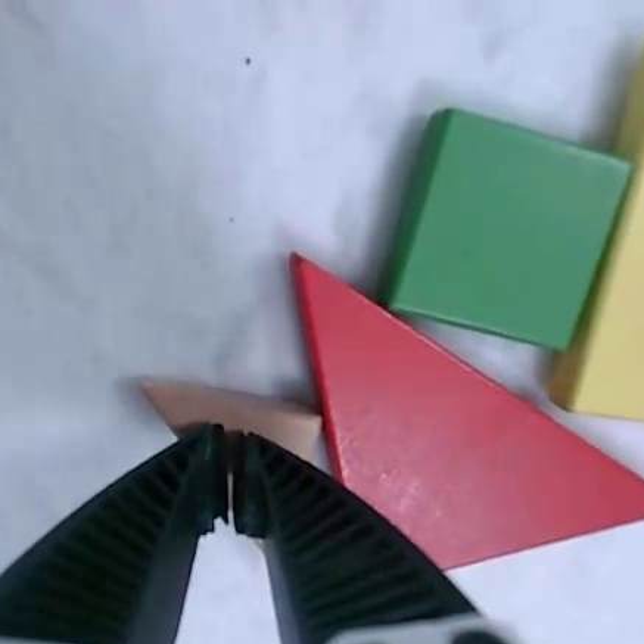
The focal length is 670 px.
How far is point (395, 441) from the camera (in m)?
0.12
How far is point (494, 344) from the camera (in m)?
0.13
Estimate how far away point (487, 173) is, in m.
0.11
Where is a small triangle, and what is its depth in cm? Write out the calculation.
Position in the image: (232, 414)
Endpoints: (147, 400), (319, 434)
Size in pixels = √((319 − 147)² + (434 − 400)²) = 175 px
Physical size ≈ 3.3 cm
Distance = focal length × physical size / size in pixels = 670 × 3.3 / 175 = 12.6 cm
